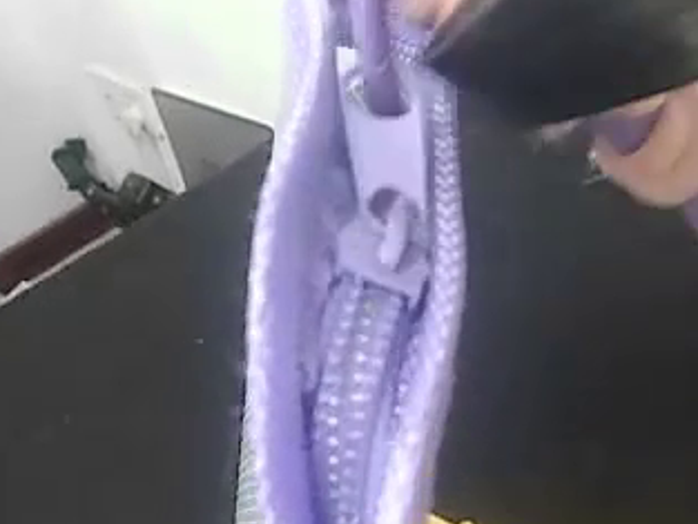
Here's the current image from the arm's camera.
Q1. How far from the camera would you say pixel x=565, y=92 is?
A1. 11.7 cm.

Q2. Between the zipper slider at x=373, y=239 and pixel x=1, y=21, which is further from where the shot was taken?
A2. Pixel x=1, y=21.

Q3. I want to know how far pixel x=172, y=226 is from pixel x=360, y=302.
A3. 40.5 cm.

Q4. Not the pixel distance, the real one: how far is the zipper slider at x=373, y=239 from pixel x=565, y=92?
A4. 2.8 cm.

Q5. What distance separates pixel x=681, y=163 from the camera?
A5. 13.3 cm.

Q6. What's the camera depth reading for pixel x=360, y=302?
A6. 11.6 cm.

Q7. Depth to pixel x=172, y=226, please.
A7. 51.0 cm.

